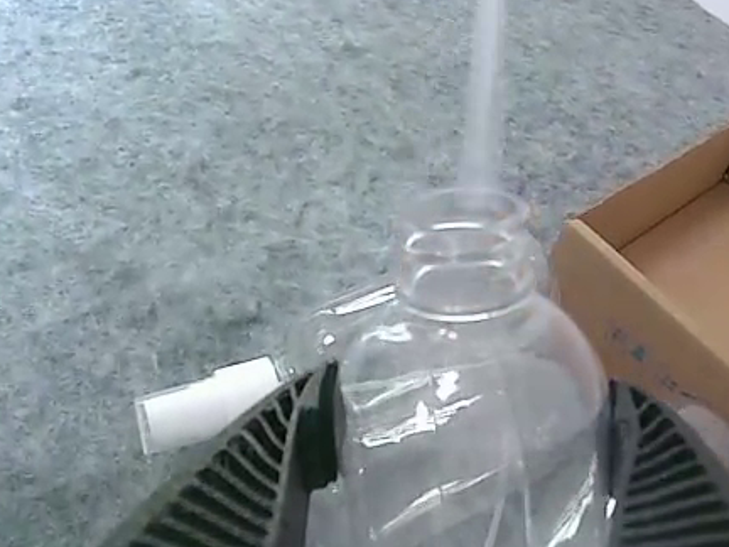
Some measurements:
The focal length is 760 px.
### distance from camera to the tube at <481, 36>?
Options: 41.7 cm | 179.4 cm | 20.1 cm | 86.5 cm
41.7 cm

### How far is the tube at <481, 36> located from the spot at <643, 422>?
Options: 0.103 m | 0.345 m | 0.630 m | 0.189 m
0.345 m

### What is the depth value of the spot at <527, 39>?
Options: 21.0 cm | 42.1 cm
42.1 cm

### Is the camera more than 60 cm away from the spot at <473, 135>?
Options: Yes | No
No

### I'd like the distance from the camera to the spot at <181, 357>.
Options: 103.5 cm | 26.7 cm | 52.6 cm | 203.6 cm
26.7 cm

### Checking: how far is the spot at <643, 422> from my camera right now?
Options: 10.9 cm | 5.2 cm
10.9 cm

